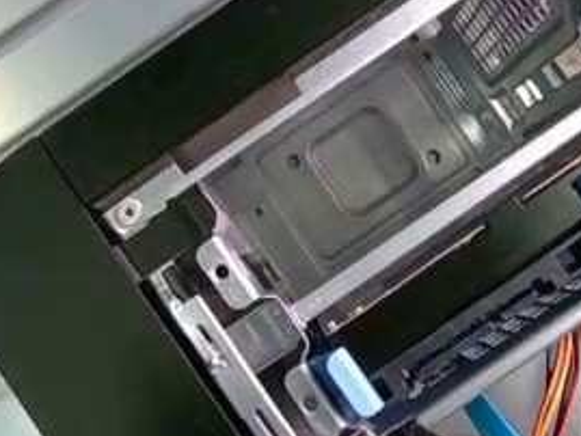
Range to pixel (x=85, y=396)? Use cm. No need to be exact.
18
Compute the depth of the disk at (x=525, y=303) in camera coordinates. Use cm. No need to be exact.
20
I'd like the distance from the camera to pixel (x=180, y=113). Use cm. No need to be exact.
18
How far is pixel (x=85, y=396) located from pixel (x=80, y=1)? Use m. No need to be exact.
0.23
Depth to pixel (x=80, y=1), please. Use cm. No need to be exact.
36
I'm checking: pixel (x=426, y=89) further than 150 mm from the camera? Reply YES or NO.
YES
